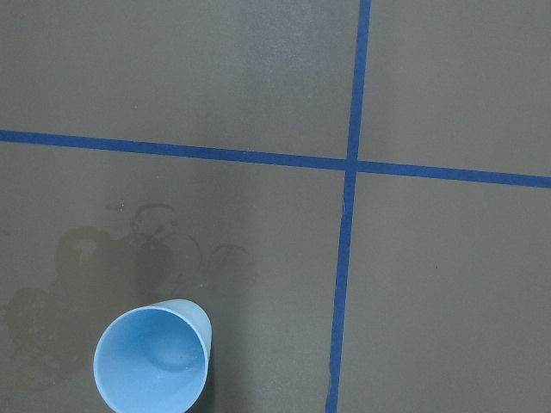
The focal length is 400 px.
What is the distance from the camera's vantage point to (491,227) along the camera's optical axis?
0.353 meters

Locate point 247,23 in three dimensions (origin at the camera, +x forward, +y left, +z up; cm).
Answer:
(35.7, 2.5, 16.3)

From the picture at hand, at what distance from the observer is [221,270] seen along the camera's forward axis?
0.351 metres

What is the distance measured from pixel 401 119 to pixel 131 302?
290 mm

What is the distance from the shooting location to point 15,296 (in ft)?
1.143

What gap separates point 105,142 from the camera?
35.2 cm

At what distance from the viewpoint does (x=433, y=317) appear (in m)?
0.351

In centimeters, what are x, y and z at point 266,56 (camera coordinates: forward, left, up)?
(35.6, 0.8, 13.3)

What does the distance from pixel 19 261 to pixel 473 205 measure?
0.406 metres

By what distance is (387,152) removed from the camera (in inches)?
13.96

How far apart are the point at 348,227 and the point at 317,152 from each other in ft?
0.237

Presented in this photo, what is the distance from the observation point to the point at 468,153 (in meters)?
0.355

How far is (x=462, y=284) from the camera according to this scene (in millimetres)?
352

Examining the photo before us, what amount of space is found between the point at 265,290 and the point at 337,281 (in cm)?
6.4

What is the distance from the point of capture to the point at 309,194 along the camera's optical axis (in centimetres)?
35.3

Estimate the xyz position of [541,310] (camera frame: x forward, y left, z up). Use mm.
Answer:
(352, -236, -94)

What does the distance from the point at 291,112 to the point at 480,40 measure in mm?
183

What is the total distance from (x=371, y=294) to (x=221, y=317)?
0.134 m
